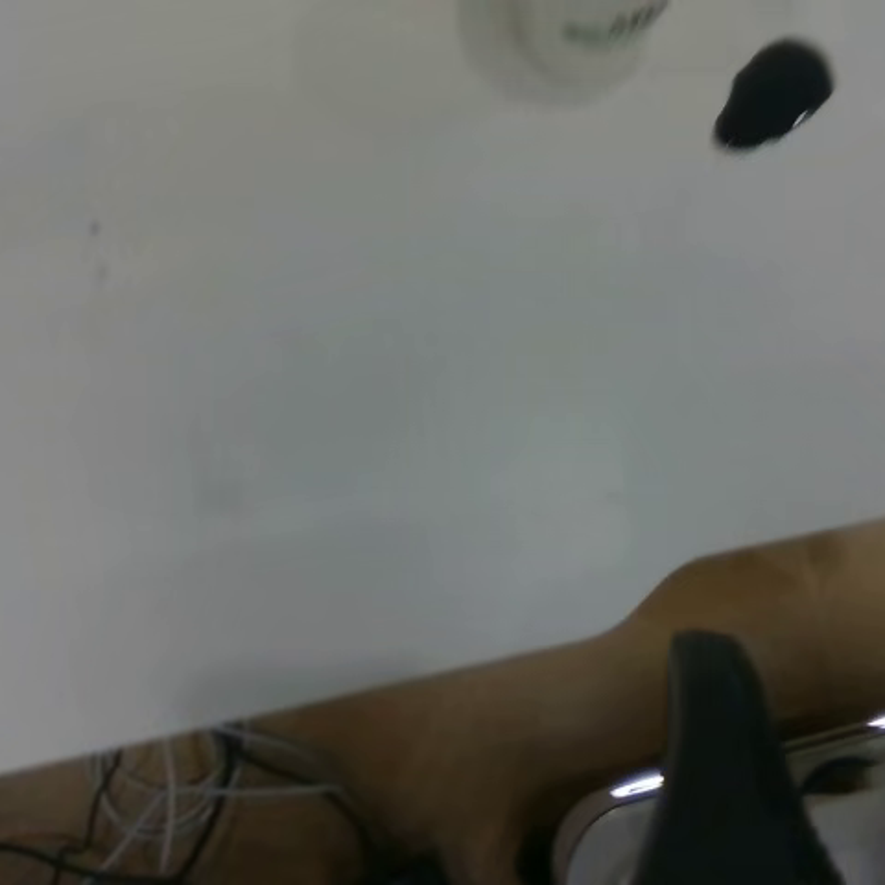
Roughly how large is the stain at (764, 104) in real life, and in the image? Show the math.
Actual size ≈ 6.8 cm
Endpoints: (722, 147), (817, 51)
Apparent size = √((817 - 722)² + (147 - 51)²) = 135 px
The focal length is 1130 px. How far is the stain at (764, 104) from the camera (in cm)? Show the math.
Distance from the camera = focal length × actual size / apparent size = 1130 × 6.8 / 135 = 56.9 cm
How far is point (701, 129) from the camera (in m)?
0.54
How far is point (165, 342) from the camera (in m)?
0.50
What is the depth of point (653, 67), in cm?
54.3
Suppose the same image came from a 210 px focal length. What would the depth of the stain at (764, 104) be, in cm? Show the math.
Distance from the camera = focal length × actual size / apparent size = 210 × 6.8 / 135 = 10.6 cm
